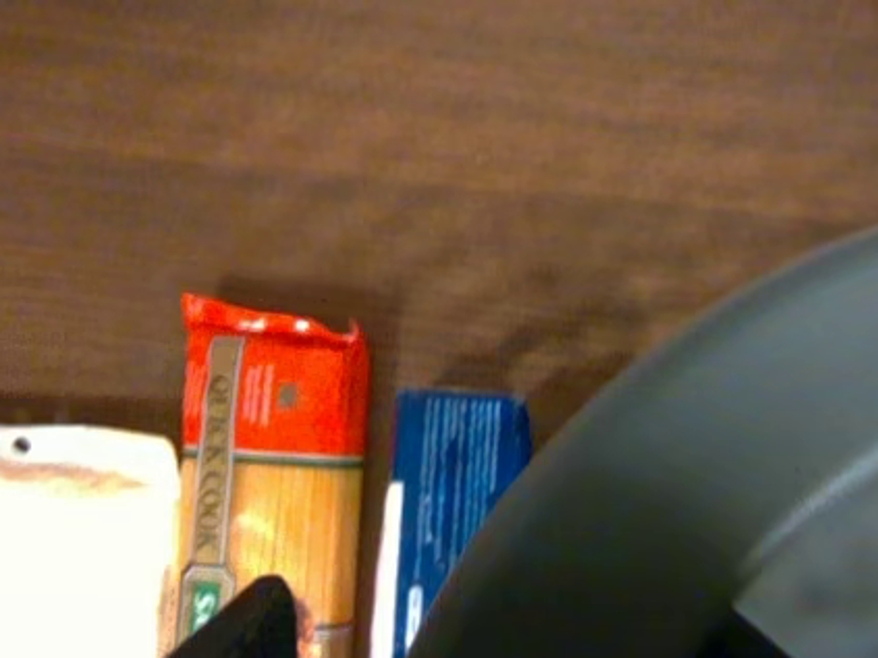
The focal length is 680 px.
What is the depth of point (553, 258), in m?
0.34
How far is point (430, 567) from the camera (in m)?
0.26
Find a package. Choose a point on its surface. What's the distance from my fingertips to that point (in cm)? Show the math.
Where the fingertips would meet: at (491, 613), depth ≈ 9.5 cm
Package: at (277, 370), depth ≈ 31.0 cm
Forward = object depth - fingertip depth = 31.0 - 9.5 = 21.5 cm
Right of the fingertips ≈ -10.1 cm
Down from the fingertips ≈ -3.6 cm
Straight-line distance = √(forward² + right² + down²) = √(21.5² + (-10.1)² + (-3.6)²) = 24.0 cm
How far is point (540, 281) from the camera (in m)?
0.34
